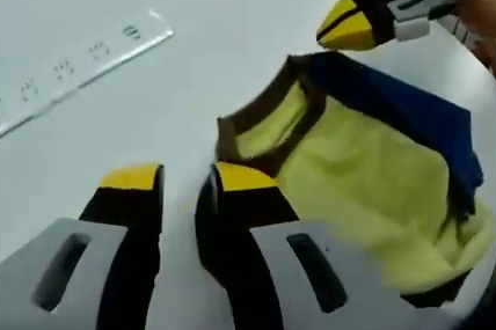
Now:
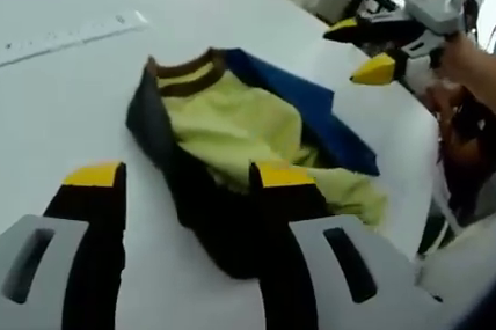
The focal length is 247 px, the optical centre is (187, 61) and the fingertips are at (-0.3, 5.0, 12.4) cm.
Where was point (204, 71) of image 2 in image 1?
[293, 104]
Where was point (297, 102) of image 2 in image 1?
[438, 141]
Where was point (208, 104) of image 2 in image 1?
[314, 166]
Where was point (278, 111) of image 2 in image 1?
[420, 162]
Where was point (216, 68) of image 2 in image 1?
[307, 95]
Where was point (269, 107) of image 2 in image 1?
[406, 155]
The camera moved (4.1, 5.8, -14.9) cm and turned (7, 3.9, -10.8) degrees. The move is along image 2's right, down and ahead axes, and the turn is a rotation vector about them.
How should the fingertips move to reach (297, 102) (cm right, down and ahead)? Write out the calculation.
Same point in image 1: (438, 141)
Lens distortion: too large to triangulate
Estimated depth ≈ 25.0 cm
Right of the camera ≈ 12.1 cm
Down from the camera ≈ 4.5 cm
Offset = (right, down, depth) - fingertips = (12.1, 4.5, 25.0) - (-0.3, 5.0, 12.4) = (12.4, -0.5, 12.6) cm
Between the fingers? no
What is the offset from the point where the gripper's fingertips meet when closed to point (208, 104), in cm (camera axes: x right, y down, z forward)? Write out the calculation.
Same point in image 1: (314, 166)
Lens distortion: too large to triangulate
Estimated depth ≈ 29.2 cm
Right of the camera = (x - centre x) · depth / focal length = (208 - 187) · 29.2 / 247 = 2.5 cm
Down from the camera = (y - centre y) · depth / focal length = (104 - 61) · 29.2 / 247 = 5.1 cm
Offset = (right, down, depth) - fingertips = (2.5, 5.1, 29.2) - (-0.3, 5.0, 12.4) = (2.8, 0.1, 16.8) cm
Between the fingers? no
